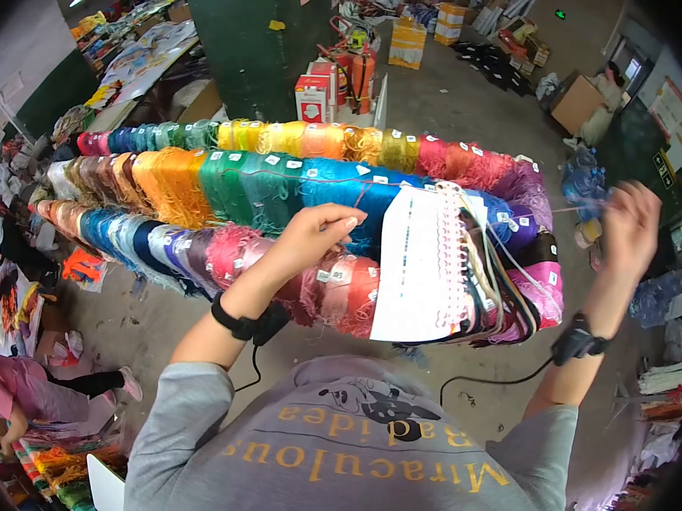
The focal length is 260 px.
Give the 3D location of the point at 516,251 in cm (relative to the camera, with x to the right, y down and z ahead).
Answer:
(44.6, -1.2, 55.8)

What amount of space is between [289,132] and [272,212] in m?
0.244

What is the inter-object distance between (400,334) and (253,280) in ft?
0.947

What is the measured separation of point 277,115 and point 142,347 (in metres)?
1.590

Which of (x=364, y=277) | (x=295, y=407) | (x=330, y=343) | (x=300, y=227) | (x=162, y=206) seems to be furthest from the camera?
(x=330, y=343)

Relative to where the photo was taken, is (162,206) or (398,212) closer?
(398,212)

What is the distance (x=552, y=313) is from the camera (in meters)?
0.427

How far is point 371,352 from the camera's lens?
4.586 ft

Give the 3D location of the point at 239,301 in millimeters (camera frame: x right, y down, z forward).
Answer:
(-120, 55, 294)

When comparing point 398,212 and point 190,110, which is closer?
point 398,212

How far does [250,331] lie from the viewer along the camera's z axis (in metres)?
0.327

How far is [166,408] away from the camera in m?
0.210

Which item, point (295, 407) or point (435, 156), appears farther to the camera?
point (435, 156)

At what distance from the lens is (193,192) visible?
585mm

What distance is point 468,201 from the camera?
0.496 metres

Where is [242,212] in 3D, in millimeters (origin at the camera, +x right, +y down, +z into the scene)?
(-246, -109, 624)

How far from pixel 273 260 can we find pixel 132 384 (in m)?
1.697

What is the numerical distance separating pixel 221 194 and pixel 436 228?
1.583 feet

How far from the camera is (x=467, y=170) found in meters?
0.643

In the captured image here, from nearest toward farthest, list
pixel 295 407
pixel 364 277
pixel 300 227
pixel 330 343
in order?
pixel 295 407, pixel 300 227, pixel 364 277, pixel 330 343

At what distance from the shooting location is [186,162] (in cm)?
51.5

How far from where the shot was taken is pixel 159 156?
523 mm

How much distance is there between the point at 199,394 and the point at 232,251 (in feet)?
1.010
